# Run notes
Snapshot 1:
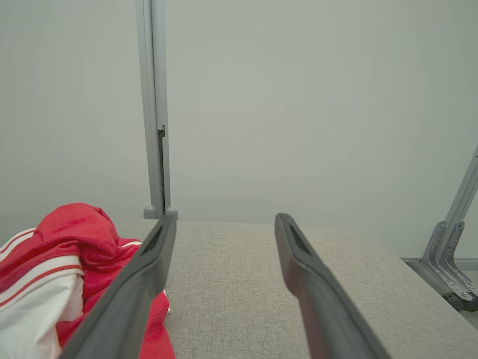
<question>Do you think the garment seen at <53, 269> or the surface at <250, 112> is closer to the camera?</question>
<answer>The garment seen at <53, 269> is the nearer one.</answer>
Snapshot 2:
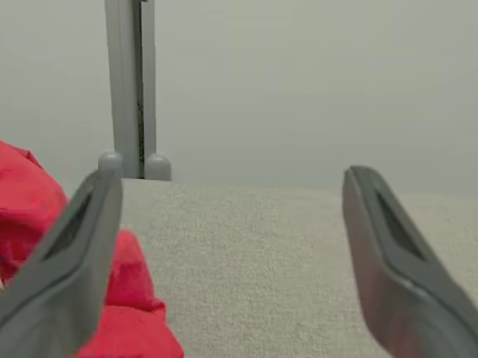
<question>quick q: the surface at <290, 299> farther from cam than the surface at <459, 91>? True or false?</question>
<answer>False.</answer>
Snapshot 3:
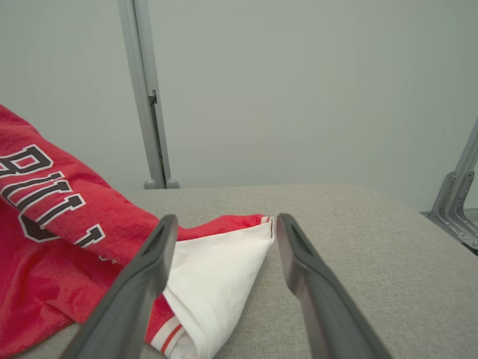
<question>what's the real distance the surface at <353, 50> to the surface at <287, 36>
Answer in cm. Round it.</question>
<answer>My estimate is 19cm.</answer>
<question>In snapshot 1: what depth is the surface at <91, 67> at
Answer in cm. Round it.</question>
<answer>66cm.</answer>
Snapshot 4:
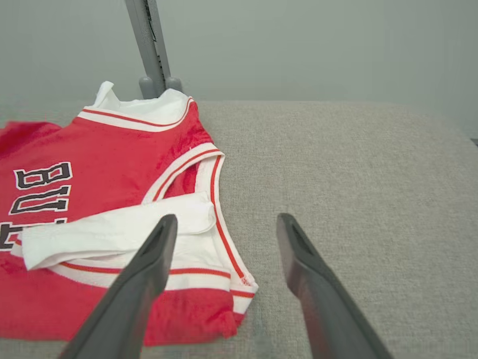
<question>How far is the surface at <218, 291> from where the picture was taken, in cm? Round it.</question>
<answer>15cm.</answer>
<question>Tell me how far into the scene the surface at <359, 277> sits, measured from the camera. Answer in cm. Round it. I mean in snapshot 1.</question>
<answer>Roughly 35cm from the viewpoint.</answer>
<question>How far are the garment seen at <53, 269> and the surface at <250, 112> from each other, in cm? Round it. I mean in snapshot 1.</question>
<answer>It's about 64cm.</answer>
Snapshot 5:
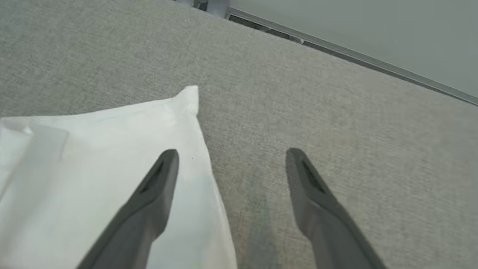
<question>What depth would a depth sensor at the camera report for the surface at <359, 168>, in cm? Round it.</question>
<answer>That's 15cm.</answer>
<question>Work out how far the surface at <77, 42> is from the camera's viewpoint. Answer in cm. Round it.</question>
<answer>Somewhere near 17cm.</answer>
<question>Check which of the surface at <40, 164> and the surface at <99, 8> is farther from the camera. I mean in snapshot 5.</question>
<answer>I think the surface at <99, 8>.</answer>
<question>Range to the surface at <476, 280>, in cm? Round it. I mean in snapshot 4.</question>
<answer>I'd say 19cm.</answer>
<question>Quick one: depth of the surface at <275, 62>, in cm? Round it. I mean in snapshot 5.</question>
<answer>Estimated at 18cm.</answer>
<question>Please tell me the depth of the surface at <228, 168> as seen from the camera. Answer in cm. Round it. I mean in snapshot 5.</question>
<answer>It's 15cm away.</answer>
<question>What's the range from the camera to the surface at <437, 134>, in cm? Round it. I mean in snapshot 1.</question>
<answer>Approximately 80cm.</answer>
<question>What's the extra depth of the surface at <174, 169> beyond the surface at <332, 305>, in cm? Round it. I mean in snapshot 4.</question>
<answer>The gap is 17cm.</answer>
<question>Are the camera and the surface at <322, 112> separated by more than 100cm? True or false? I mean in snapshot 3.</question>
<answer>False.</answer>
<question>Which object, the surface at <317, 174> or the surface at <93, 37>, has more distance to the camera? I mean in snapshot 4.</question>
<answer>The surface at <93, 37>, I'd say.</answer>
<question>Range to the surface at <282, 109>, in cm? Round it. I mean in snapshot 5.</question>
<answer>Its depth is about 17cm.</answer>
